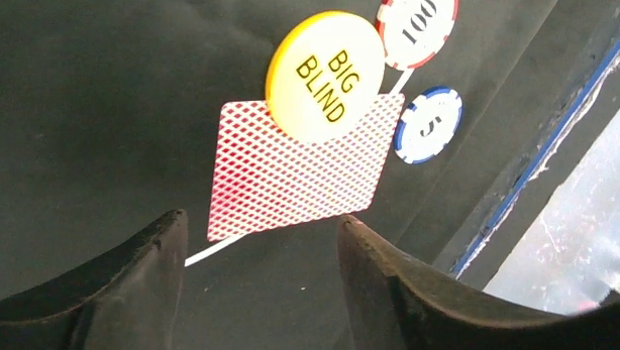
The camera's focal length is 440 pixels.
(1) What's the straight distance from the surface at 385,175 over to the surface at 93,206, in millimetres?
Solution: 136 mm
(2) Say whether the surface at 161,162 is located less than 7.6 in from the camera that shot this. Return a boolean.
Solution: true
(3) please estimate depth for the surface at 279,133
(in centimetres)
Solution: 17.1 cm
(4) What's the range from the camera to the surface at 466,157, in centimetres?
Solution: 25.3 cm
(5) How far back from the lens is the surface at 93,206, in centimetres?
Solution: 14.4 cm
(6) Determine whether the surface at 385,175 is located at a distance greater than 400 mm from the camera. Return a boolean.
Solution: false
